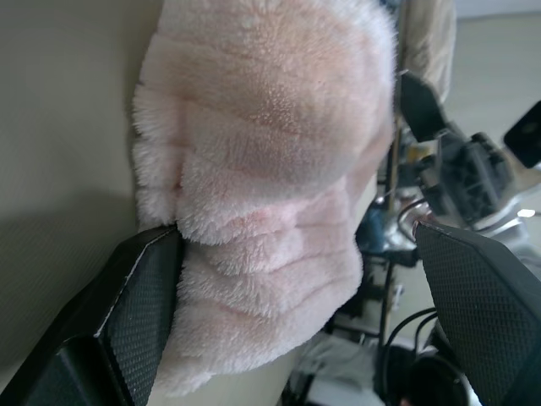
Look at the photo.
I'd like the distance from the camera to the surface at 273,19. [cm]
About 6.7 cm
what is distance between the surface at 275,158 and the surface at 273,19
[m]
About 0.028 m
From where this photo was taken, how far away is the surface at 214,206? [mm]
About 79 mm
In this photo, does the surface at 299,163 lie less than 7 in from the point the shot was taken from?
Yes
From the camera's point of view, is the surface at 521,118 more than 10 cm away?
Yes
